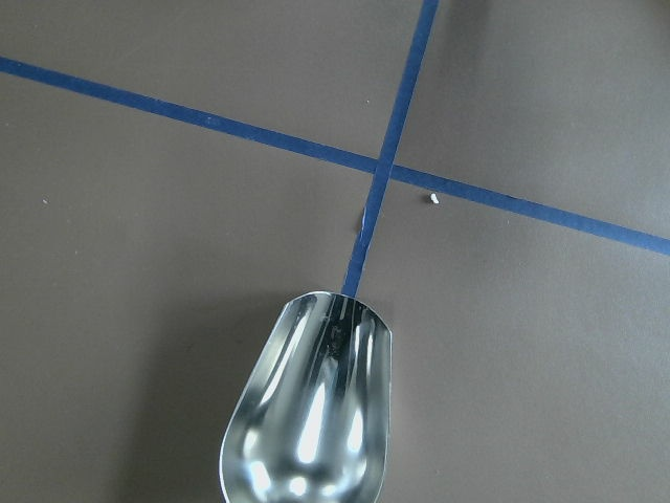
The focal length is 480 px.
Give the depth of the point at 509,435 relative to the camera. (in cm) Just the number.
31.8
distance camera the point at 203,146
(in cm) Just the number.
32.6
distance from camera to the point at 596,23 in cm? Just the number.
32.5
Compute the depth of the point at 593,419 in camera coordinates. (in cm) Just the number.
31.8
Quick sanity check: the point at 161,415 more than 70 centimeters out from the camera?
No.
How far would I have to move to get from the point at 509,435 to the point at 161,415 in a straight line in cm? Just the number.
23.0
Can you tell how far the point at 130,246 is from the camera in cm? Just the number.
32.4
